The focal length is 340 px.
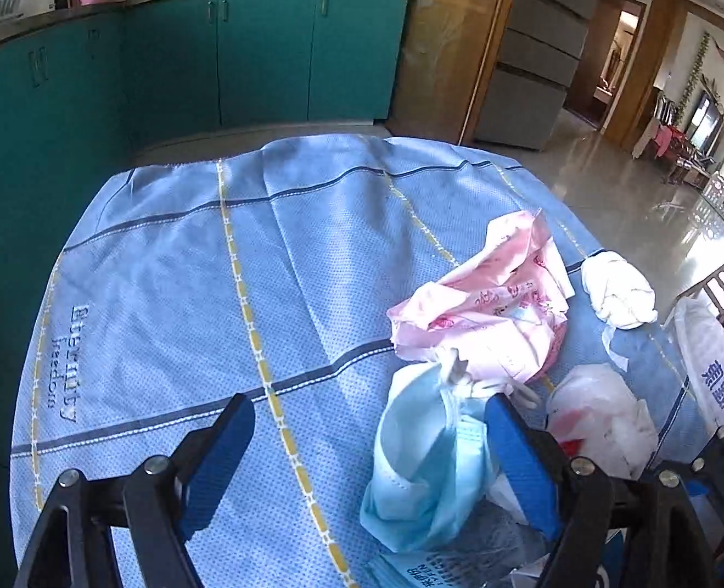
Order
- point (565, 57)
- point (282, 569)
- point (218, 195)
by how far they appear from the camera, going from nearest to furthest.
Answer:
point (282, 569)
point (218, 195)
point (565, 57)

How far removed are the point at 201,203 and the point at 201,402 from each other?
16.9cm

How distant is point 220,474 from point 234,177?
0.255 meters

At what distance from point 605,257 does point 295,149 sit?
0.999 feet

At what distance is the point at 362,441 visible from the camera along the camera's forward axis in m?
0.151

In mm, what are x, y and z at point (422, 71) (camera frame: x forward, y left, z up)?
(1236, -259, 982)

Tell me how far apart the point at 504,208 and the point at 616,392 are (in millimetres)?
230

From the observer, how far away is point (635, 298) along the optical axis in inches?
7.92

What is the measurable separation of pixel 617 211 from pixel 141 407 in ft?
7.399

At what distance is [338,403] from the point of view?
16.6 centimetres

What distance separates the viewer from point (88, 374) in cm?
14.9

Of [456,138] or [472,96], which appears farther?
[456,138]

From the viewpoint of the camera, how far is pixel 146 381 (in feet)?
0.511

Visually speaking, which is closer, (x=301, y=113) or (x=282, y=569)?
(x=282, y=569)

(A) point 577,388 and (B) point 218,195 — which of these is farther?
(B) point 218,195

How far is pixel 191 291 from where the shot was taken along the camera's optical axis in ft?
0.656

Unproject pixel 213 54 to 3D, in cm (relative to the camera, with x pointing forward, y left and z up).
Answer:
(107.7, 64.2, 104.1)

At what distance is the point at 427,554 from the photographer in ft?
0.323

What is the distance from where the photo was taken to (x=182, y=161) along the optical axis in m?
1.238

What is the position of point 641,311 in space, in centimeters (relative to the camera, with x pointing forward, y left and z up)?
(19.9, -22.1, -1.1)

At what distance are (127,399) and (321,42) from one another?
1.590m

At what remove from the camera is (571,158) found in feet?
6.519

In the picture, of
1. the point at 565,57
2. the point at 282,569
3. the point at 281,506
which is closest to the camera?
the point at 282,569
